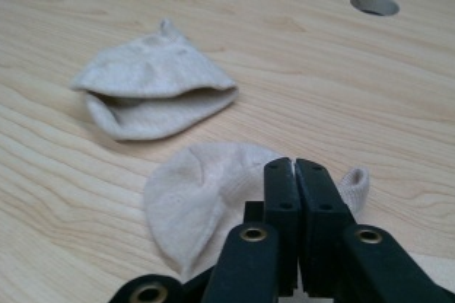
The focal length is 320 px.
Suppose the wood grain leans over sideways onto the beige sock at (153, 85). Which side of the wood grain should be propped, left or right, camera's view?
Answer:
left
Suppose a fan blew on the wood grain from the side that faces away from the centre of the picture. Which way would it get pushed, left or right?
Answer:
left
